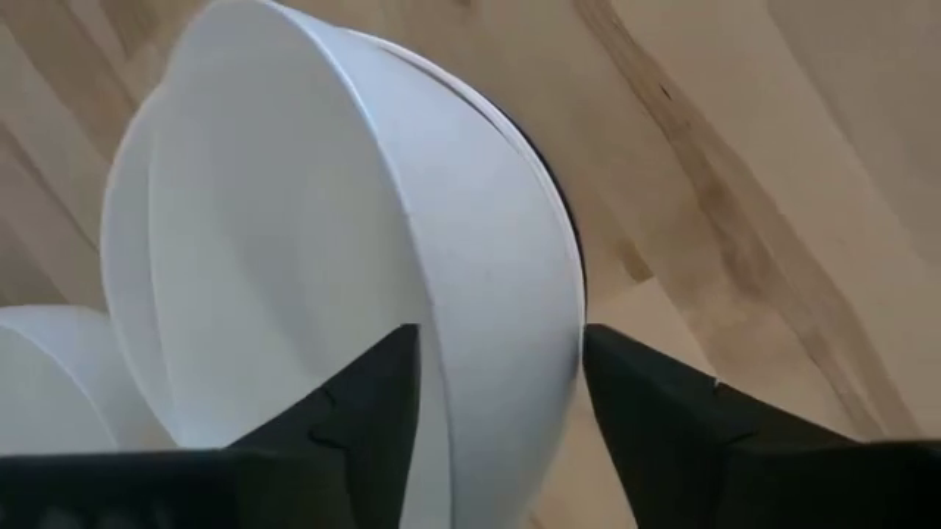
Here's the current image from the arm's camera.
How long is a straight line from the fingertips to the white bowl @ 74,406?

The white bowl @ 74,406 is located 10 in from the end effector's fingertips.

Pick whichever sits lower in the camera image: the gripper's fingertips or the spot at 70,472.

The spot at 70,472 is lower in the camera image.

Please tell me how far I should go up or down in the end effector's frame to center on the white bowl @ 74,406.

In the gripper frame, the vertical correction needed to align with the white bowl @ 74,406 is 4 in down.

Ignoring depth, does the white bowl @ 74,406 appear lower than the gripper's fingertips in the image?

Yes.

